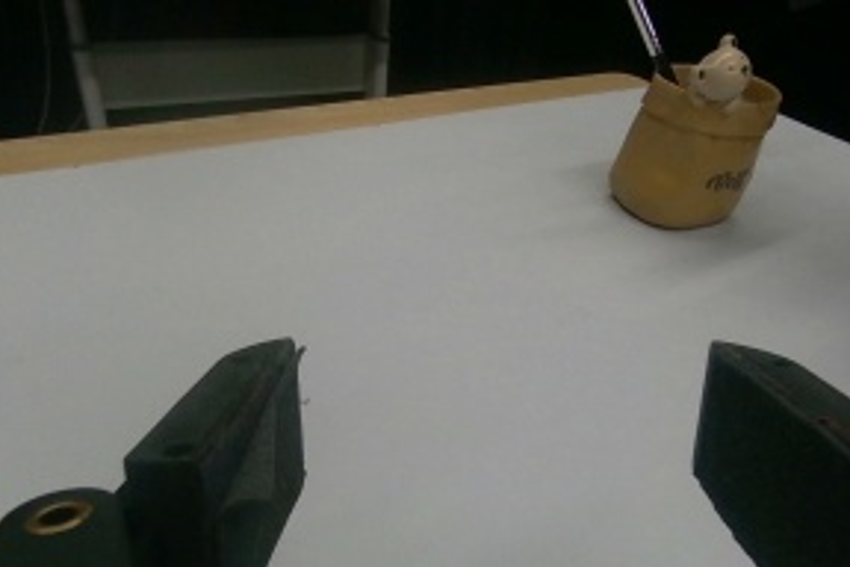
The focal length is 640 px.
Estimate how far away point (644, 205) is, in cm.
38.7
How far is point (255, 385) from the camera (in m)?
0.083
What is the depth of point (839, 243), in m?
0.408
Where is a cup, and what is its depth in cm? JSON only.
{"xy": [680, 172], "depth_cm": 36.9}
